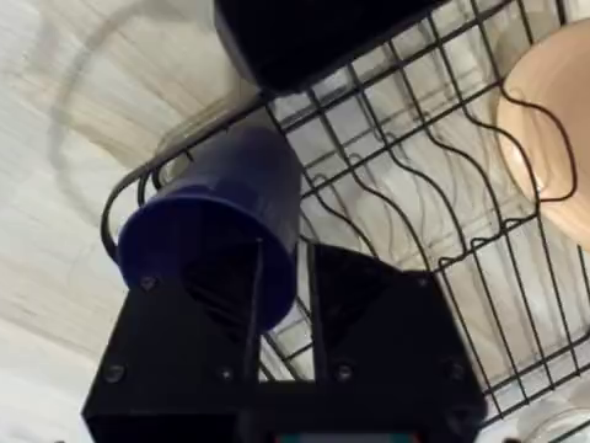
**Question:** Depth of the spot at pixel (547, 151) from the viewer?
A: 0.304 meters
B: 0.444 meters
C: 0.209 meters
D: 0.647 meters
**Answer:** A

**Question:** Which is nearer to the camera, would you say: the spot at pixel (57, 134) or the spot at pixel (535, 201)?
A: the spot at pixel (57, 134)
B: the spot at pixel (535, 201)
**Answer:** A

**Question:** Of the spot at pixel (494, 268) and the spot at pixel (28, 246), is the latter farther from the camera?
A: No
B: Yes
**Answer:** A

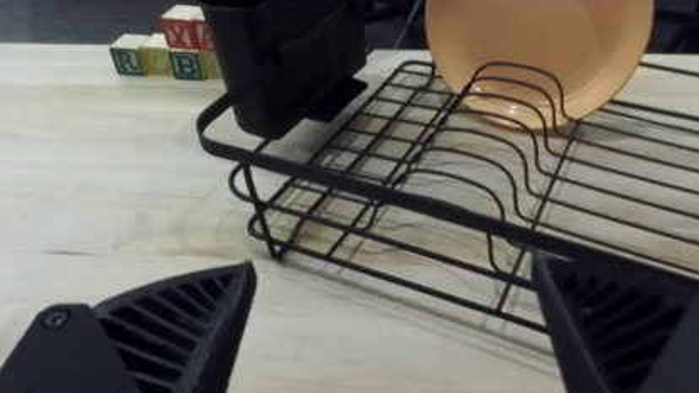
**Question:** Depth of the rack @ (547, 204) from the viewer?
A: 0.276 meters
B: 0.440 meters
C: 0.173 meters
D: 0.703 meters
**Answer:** B

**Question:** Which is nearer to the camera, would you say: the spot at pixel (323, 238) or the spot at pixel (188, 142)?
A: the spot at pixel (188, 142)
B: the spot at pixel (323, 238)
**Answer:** B

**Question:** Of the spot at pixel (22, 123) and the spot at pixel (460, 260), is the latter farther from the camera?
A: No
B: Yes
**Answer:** A

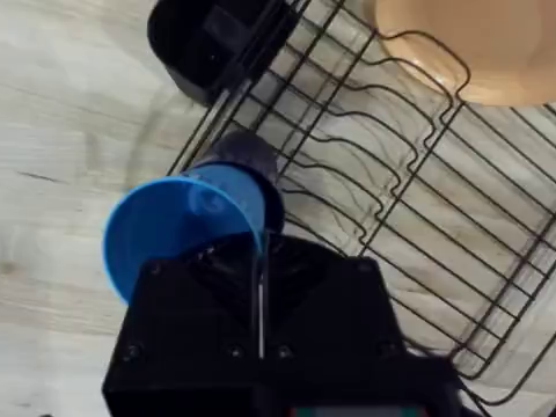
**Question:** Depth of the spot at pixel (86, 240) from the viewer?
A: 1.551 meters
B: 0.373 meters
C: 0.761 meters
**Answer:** B

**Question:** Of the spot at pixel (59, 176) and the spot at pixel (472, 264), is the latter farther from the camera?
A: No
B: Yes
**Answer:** B

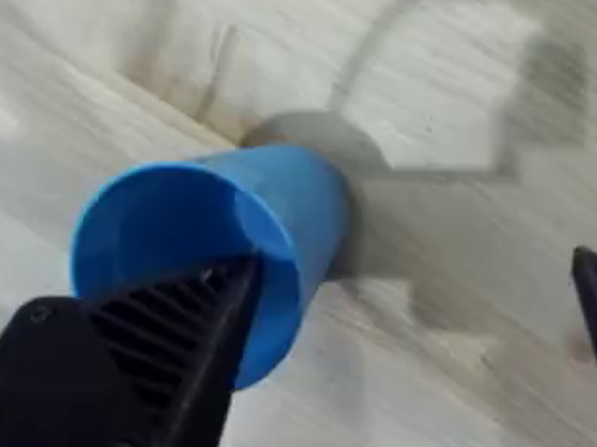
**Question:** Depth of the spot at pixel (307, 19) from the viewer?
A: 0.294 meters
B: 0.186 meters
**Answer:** A

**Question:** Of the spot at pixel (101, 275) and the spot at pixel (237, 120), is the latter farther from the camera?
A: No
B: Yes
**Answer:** B

